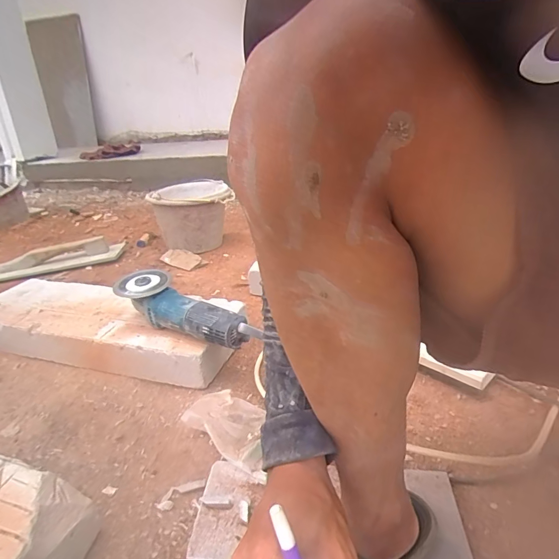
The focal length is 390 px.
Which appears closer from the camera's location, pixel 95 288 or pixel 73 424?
pixel 73 424

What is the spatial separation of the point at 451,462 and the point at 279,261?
0.462 meters

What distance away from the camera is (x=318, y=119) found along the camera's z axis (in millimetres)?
166

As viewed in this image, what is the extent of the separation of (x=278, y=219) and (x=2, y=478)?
0.456 meters

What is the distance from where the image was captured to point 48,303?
2.846ft

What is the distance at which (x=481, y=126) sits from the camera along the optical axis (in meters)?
0.174

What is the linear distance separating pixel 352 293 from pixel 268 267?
0.053 metres

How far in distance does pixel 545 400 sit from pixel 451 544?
308 millimetres

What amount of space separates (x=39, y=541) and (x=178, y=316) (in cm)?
35.8

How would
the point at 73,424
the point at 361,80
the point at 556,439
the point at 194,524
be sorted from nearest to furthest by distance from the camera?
the point at 361,80
the point at 194,524
the point at 556,439
the point at 73,424

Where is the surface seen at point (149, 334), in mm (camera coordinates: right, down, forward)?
(-240, 101, 721)

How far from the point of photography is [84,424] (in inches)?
25.47

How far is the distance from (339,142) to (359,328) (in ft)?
0.362

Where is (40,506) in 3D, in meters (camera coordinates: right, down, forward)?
(-0.247, 0.234, 0.403)

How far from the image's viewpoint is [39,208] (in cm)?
229.6

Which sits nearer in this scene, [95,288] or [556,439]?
[556,439]

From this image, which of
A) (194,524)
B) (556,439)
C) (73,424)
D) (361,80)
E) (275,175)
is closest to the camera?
(361,80)

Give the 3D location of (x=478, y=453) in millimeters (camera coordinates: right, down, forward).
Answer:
(270, 237, 532)

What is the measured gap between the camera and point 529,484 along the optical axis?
19.09 inches

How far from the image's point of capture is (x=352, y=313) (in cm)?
22.7

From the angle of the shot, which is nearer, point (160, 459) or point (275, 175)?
point (275, 175)

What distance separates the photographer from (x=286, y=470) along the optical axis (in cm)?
29.4

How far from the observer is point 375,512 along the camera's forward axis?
0.345 metres
